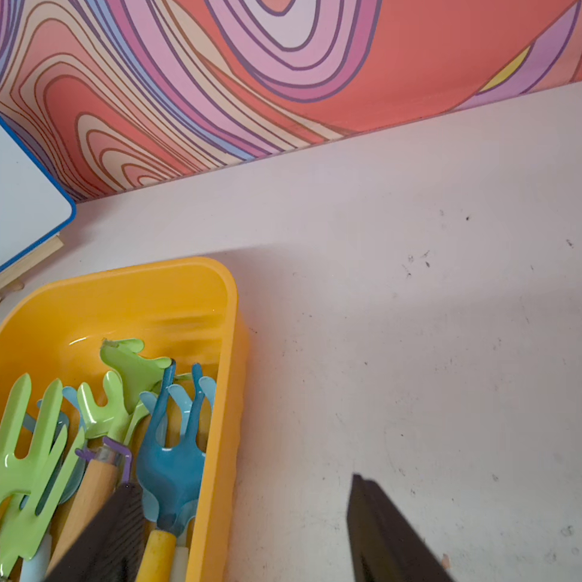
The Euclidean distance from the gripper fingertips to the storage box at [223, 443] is 16.5 centimetres.
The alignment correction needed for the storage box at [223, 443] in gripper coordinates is 1.9 centimetres left and 11.3 centimetres down.
